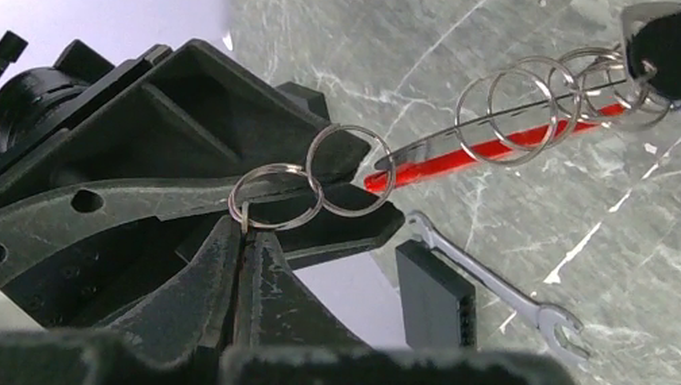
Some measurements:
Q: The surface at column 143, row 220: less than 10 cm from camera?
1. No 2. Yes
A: 1
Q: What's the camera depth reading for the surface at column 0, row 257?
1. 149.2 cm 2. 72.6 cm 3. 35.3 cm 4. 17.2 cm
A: 4
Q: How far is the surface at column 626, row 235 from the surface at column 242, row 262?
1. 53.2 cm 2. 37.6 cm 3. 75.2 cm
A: 2
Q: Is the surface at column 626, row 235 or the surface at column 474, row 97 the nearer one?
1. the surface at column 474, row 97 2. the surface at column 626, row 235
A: 2
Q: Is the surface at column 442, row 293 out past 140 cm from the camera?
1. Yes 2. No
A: 2
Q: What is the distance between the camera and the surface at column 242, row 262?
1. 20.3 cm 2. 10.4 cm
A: 2
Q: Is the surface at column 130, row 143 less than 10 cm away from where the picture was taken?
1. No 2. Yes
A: 1
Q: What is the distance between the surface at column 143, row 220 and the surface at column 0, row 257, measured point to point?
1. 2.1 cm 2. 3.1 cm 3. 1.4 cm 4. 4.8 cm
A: 4
